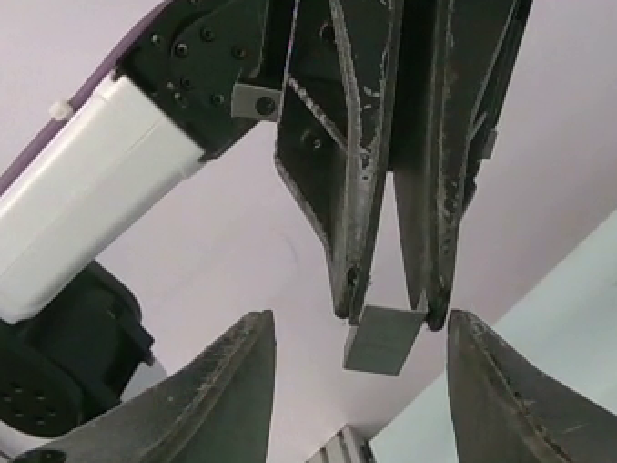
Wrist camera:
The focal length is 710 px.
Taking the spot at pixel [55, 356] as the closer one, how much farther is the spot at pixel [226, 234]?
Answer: 0.367 m
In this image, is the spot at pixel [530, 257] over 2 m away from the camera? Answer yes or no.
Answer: no
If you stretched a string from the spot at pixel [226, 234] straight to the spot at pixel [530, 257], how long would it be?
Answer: 0.365 m
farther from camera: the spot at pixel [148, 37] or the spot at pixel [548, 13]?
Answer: the spot at pixel [548, 13]
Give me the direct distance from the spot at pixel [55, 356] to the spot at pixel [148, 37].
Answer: 0.206 m
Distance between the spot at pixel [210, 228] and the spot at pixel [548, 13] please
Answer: 0.446 m
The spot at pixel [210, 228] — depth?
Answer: 0.791 m
